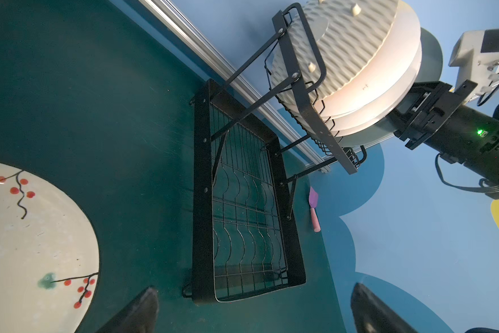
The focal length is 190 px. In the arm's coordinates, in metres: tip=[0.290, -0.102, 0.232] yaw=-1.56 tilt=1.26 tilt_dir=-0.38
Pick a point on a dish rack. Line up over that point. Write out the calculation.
Dish rack: at (248, 261)
Where the gripper would land: (99, 314)
Error right in the image ≈ 0.238 m
Error up in the image ≈ 0.093 m
Image right, in the arm's axes = (cos(yaw), sin(yaw)) = (cos(-1.56), sin(-1.56)) = (0.011, -1.000)
Image up, in the arm's axes = (-sin(yaw), cos(yaw)) = (1.000, 0.011)
Move = error right * image right + error up * image up = 0.238 * (0.011, -1.000) + 0.093 * (1.000, 0.011) = (0.096, -0.237) m
New position = tip + move = (0.290, -0.102) + (0.096, -0.237) = (0.386, -0.339) m
Length of the move = sqrt(0.096^2 + (-0.237)^2) = 0.256 m
Lined up to begin with (within 0.02 m)? 0.256 >= 0.02, so no
